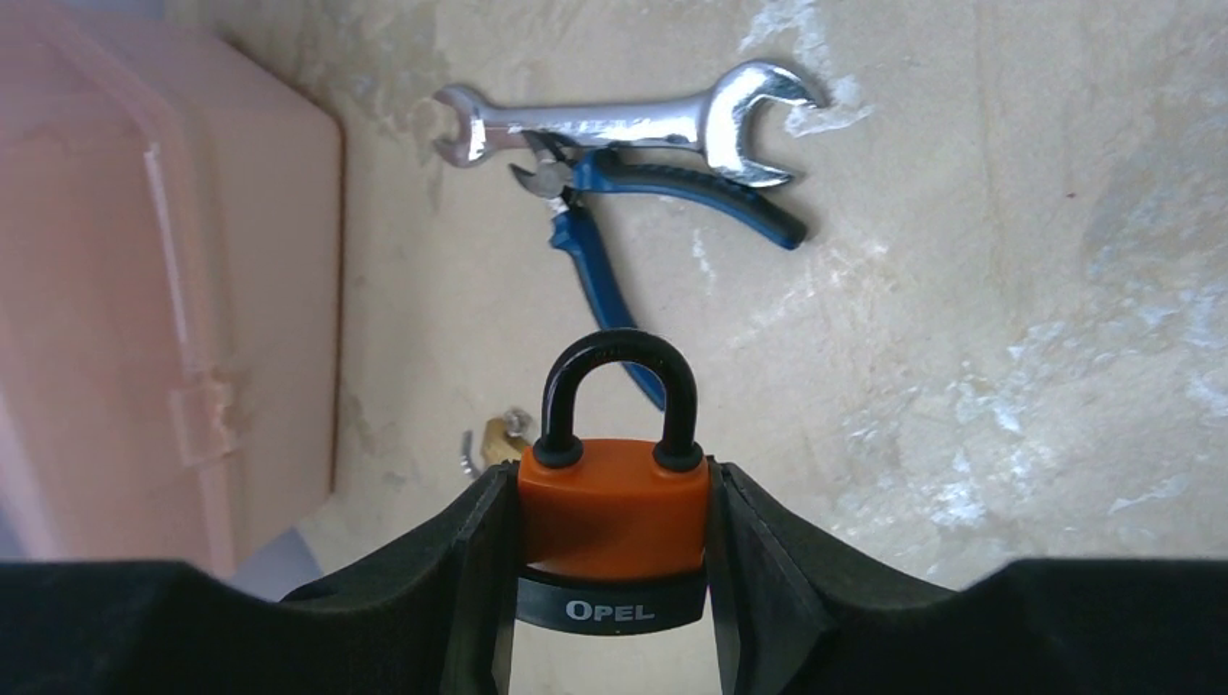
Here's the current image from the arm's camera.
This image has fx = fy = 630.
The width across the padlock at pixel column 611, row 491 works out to four centimetres.
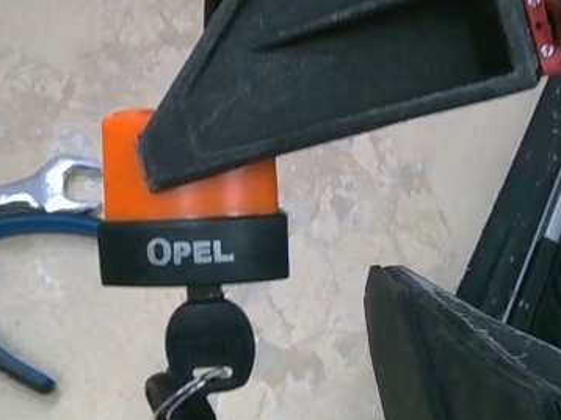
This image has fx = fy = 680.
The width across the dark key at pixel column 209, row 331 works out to two centimetres.
